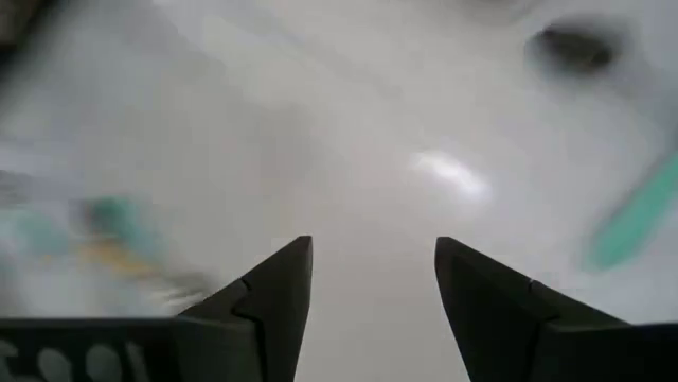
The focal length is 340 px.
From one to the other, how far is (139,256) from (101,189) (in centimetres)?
10.7

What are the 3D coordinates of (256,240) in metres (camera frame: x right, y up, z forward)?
(-0.083, -0.045, 0.331)

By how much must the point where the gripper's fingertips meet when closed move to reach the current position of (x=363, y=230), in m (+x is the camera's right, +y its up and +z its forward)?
(0.008, -0.014, 0.192)

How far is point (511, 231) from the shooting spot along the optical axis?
0.266 m

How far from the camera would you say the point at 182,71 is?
0.410m

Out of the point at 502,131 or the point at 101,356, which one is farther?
the point at 502,131

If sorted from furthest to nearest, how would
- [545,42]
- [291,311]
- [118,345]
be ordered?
[545,42]
[291,311]
[118,345]

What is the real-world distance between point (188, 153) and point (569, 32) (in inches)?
15.16

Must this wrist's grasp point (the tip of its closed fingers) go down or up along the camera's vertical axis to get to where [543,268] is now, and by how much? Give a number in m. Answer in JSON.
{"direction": "down", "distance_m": 0.038}

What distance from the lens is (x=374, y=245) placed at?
0.296 m

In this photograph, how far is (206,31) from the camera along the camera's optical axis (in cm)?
41.3

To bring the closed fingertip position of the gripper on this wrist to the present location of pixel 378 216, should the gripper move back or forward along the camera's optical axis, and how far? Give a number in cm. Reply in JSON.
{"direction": "forward", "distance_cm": 19.1}

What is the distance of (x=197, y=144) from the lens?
1.240 feet

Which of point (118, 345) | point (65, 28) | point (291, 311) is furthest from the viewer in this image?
point (65, 28)

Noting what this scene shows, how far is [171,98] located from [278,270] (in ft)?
1.309

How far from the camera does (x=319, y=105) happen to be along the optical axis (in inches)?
13.50

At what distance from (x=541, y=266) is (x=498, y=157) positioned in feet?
0.298

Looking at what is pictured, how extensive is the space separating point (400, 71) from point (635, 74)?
18.3 centimetres

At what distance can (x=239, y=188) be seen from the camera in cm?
34.9

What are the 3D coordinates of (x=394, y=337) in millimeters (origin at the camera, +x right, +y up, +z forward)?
(42, -116, 275)

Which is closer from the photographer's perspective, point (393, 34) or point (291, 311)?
point (291, 311)

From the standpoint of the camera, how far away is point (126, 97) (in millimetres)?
429

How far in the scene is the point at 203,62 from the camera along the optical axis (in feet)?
1.322

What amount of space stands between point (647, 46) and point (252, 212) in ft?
1.181

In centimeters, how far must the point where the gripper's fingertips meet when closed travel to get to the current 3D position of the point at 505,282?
4.3

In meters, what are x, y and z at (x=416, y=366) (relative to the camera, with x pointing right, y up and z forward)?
(0.058, -0.134, 0.265)

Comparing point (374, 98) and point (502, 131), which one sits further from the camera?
point (374, 98)
